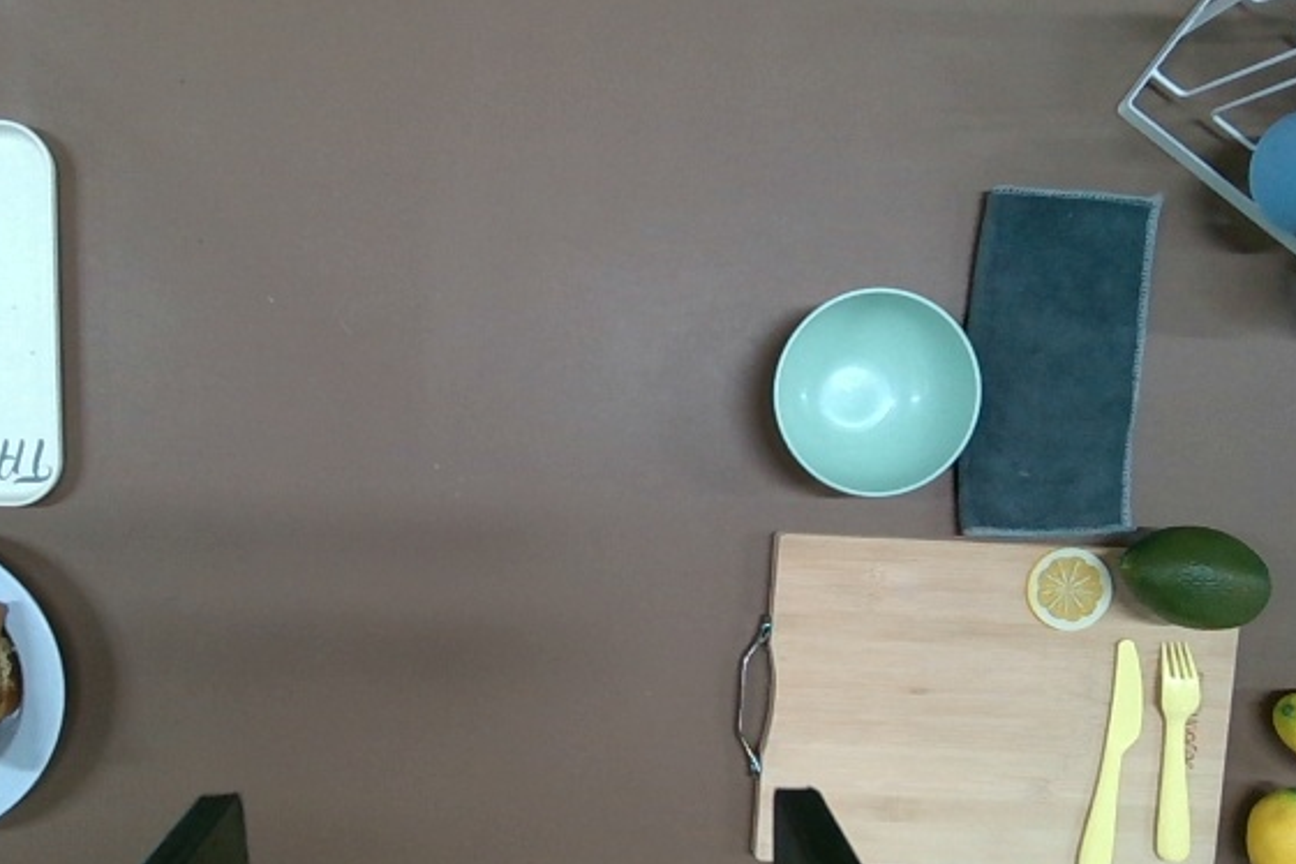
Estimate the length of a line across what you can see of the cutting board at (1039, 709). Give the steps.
Physical span: about 32.3 cm
Endpoints: (770, 695), (1226, 719)
Apparent span = sqrt((1226 - 770)^2 + (719 - 695)^2) = 457 px
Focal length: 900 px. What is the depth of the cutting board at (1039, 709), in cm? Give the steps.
Distance from the camera = focal length * physical span / apparent span = 900 * 32.3 / 457 = 63.6 cm
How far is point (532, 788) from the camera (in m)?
0.645
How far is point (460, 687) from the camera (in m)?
0.640
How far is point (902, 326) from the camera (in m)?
0.587
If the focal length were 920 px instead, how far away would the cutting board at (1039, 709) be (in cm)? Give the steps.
Distance from the camera = focal length * physical span / apparent span = 920 * 32.3 / 457 = 65.0 cm
